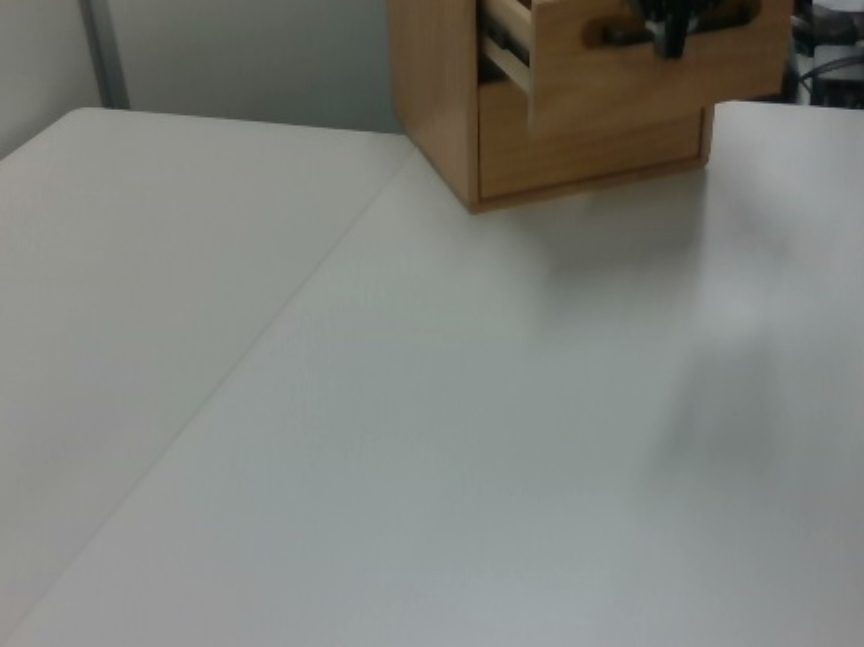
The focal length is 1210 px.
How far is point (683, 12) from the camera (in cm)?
112.3
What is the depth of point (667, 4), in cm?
110.7
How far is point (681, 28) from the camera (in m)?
1.130
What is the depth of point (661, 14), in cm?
111.5
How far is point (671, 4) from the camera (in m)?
1.109
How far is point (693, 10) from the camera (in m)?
1.121
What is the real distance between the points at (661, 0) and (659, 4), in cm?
1.9
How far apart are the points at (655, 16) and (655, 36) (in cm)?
2.1
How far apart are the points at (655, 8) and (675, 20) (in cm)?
3.9
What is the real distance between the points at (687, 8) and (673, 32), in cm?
2.9
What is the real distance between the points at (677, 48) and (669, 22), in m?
0.030
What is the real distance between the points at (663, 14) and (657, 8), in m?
0.010
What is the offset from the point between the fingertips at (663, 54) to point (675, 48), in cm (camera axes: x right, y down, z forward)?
0.9, -0.3, -1.0
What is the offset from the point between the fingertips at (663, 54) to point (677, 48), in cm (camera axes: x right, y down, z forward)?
1.1, -0.2, -1.2
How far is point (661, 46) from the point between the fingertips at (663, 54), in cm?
1.7
